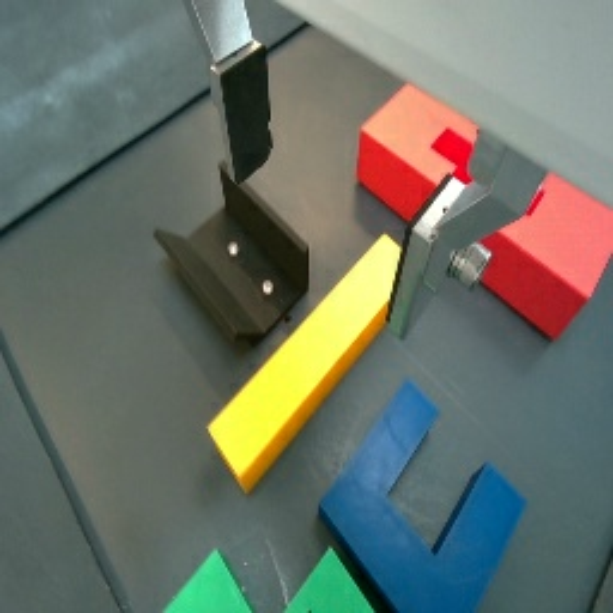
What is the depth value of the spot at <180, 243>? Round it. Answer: approx. 0.36 metres
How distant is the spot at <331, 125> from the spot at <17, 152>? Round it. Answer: approx. 0.35 metres
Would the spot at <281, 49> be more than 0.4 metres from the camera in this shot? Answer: yes
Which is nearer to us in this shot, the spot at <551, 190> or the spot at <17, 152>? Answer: the spot at <551, 190>
